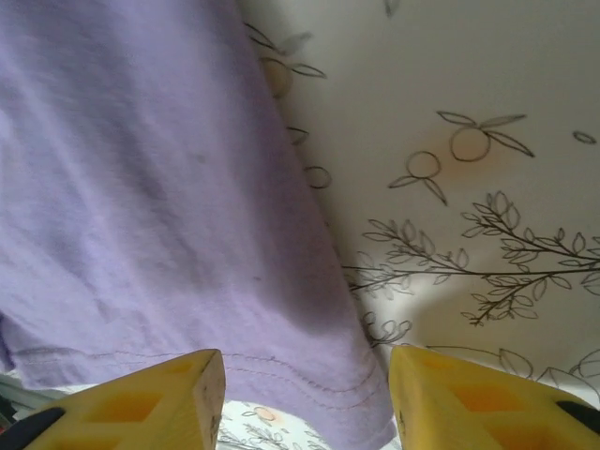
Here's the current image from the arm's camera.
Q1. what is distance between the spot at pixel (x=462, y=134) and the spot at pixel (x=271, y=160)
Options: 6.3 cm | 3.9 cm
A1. 3.9 cm

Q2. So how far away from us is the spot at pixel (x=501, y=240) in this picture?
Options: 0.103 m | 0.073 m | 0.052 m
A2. 0.073 m

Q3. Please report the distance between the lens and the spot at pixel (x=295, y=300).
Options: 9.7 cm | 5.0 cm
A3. 9.7 cm

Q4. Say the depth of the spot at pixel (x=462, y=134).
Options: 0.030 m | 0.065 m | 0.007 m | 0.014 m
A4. 0.065 m

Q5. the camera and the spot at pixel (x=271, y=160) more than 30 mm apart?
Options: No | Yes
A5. Yes

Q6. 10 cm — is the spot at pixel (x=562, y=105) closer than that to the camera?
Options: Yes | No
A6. Yes

